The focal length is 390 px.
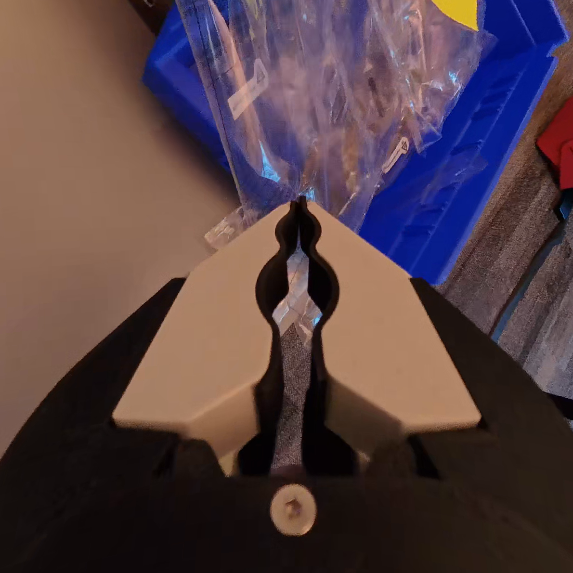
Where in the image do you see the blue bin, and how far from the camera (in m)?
(481, 139), 0.298 m

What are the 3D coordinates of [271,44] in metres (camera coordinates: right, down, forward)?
(-0.005, -0.090, 0.134)

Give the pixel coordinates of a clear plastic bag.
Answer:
(326, 39)

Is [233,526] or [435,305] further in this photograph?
[435,305]

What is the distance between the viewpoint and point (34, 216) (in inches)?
8.74

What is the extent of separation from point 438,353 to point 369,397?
1.8 centimetres

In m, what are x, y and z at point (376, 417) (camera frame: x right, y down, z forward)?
(0.016, 0.021, 0.069)

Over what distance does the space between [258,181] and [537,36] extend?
13.95 inches

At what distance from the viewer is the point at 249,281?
0.094m

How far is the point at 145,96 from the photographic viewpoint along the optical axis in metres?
0.244

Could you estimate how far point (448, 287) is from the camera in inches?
57.80

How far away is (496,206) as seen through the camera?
1.592m

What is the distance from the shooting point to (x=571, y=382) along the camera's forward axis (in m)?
1.926

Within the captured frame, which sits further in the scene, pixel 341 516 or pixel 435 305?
pixel 435 305

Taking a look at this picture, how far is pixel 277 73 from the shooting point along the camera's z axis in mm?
136

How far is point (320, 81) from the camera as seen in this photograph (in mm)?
141

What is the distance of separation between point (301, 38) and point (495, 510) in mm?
150

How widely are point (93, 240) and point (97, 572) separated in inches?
8.66
